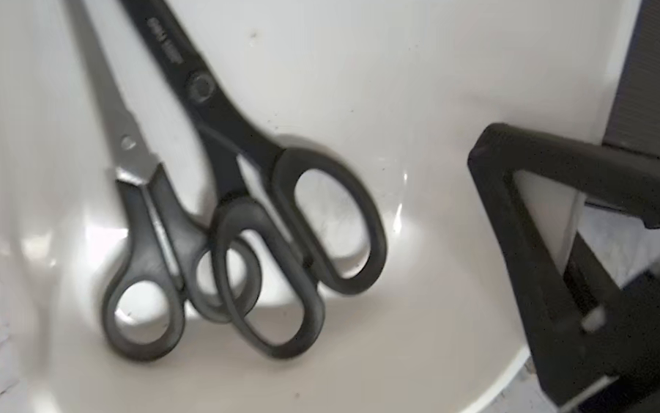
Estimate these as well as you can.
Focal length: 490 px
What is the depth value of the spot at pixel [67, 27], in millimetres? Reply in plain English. The camera is separated from the spot at pixel [67, 27] by 167mm.
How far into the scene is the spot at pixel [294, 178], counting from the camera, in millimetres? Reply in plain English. Looking through the camera, the spot at pixel [294, 178] is about 203mm away.
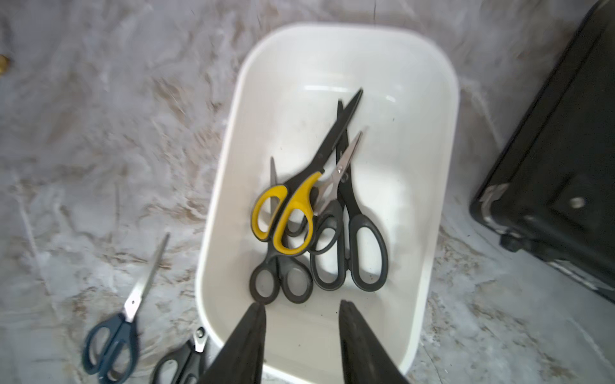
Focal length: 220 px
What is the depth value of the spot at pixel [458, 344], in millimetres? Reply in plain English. The camera is separated from the spot at pixel [458, 344] by 191mm.
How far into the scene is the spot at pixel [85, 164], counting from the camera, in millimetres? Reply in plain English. Looking through the camera, the spot at pixel [85, 164] is about 284mm away.
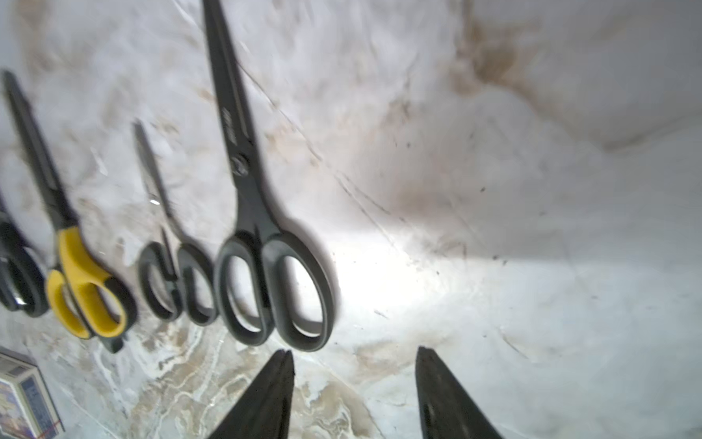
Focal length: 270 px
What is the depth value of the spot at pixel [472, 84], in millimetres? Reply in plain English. The camera is separated from the spot at pixel [472, 84] by 99mm.
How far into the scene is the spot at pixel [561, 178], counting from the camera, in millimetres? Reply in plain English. Looking through the camera, the spot at pixel [561, 178] is about 101mm away.
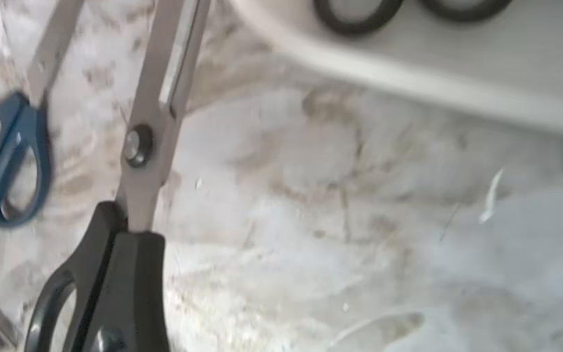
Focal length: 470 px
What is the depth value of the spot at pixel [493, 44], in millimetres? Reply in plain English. The camera is separated from the spot at pixel [493, 44] by 181mm.
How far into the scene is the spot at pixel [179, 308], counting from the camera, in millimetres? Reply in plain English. Looking through the camera, the spot at pixel [179, 308] is about 223mm away.
